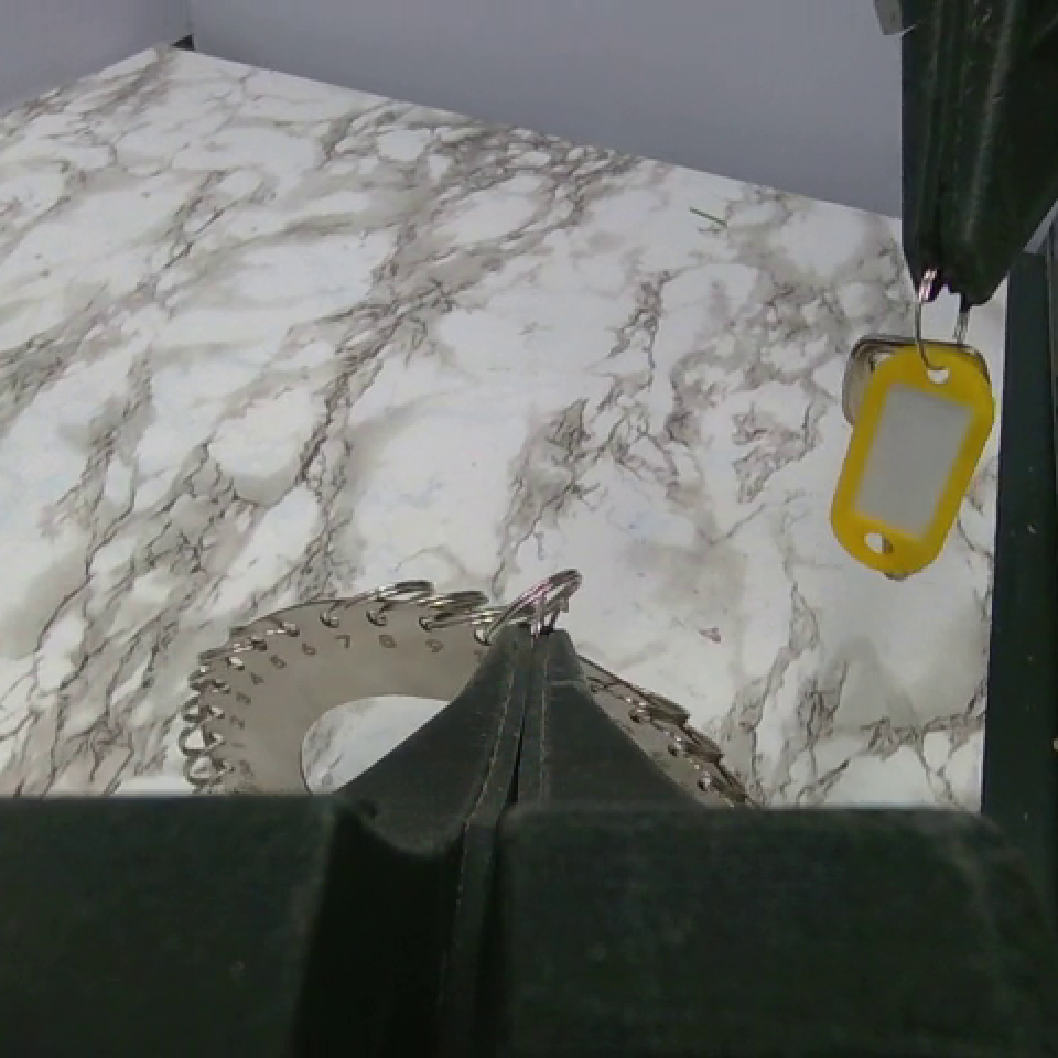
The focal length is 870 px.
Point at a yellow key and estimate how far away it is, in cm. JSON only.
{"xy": [924, 424], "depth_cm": 14.7}
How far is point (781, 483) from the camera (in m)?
0.410
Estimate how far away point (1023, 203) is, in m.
0.132
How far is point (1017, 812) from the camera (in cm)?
30.7
